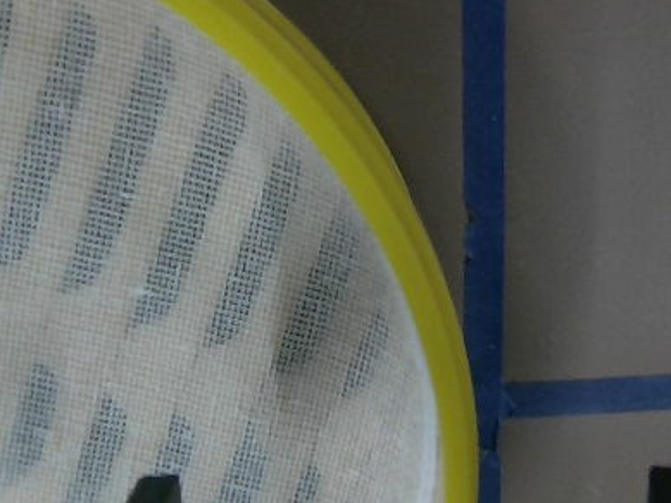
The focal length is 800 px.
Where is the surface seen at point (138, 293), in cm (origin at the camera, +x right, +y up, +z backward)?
(-4.2, -0.9, -17.3)

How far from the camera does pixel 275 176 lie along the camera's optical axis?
0.16 meters

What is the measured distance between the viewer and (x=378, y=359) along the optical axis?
0.556ft

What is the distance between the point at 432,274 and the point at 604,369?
0.278 ft

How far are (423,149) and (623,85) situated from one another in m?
0.05

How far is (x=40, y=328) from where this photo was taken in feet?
0.58

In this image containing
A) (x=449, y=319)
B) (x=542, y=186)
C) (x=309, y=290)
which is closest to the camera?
(x=449, y=319)

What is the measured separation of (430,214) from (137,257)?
0.227ft

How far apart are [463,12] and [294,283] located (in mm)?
72

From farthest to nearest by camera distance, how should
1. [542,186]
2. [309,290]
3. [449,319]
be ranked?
1. [542,186]
2. [309,290]
3. [449,319]

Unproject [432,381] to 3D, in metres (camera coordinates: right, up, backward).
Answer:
(0.018, -0.024, -0.152)

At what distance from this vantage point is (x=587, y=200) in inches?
7.53

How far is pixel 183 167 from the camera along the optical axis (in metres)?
0.16

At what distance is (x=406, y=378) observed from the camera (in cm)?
16.8

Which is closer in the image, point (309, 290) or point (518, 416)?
point (309, 290)

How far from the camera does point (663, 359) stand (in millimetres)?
204

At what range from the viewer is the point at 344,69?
181 millimetres

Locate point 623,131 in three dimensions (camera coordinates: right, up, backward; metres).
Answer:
(0.068, 0.028, -0.186)

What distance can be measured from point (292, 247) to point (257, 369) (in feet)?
0.10

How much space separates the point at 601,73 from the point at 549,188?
30 mm

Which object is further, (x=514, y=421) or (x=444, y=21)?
(x=514, y=421)

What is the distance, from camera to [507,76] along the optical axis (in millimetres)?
182
